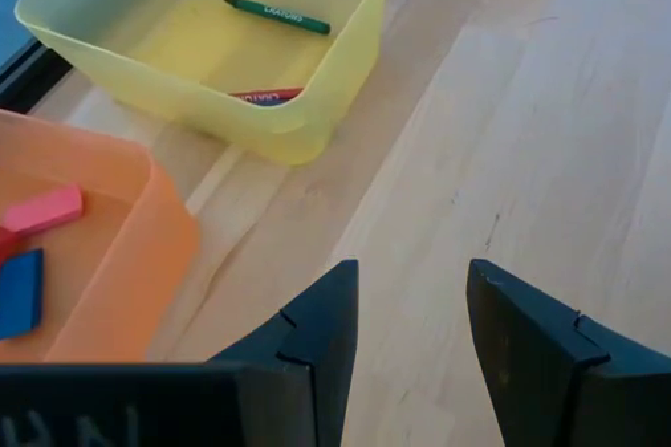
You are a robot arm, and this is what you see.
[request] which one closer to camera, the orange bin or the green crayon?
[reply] orange bin
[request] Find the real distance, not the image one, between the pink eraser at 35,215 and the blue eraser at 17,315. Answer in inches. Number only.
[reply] 2.3
